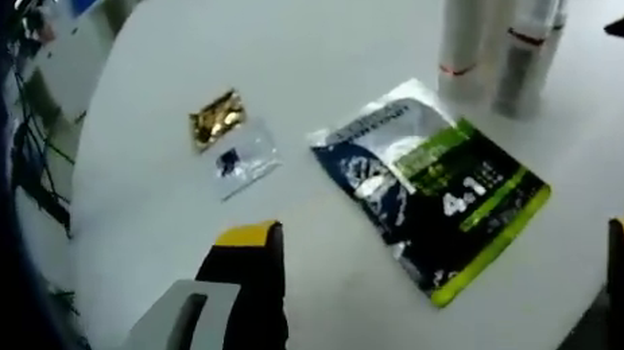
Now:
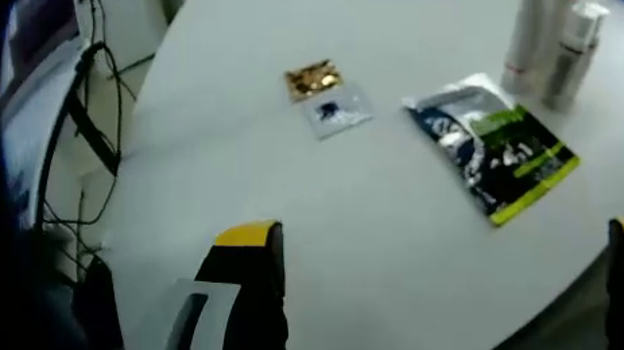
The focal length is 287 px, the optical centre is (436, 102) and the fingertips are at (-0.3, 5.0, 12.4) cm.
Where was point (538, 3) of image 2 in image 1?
out of view
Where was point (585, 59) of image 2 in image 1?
[549, 46]
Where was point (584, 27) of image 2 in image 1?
[543, 4]
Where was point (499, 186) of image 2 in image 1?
[439, 251]
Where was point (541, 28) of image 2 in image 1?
[481, 12]
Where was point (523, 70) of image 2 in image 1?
[463, 72]
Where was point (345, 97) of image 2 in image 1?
[246, 140]
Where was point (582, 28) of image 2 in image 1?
[541, 6]
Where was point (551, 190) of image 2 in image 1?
[514, 241]
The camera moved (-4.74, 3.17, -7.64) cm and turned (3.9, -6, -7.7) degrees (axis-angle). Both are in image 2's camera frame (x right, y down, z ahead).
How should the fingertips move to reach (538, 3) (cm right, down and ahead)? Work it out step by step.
Same point in image 1: out of view, so can't triangulate
Depth by eye ≈ 25.7 cm
Right of the camera ≈ 10.0 cm
Down from the camera ≈ -9.7 cm
Offset = (right, down, depth) - fingertips = (10.0, -9.7, 25.7) - (-0.3, 5.0, 12.4) = (10.3, -14.7, 13.3) cm
Is that point where the fingertips would close? no
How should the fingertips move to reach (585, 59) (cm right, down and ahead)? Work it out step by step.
Same point in image 1: (549, 46)
Lens distortion: too large to triangulate
Depth by eye ≈ 28.3 cm
Right of the camera ≈ 16.4 cm
Down from the camera ≈ -4.7 cm
Offset = (right, down, depth) - fingertips = (16.4, -4.7, 28.3) - (-0.3, 5.0, 12.4) = (16.7, -9.7, 15.9) cm
Is that point where the fingertips would close? no
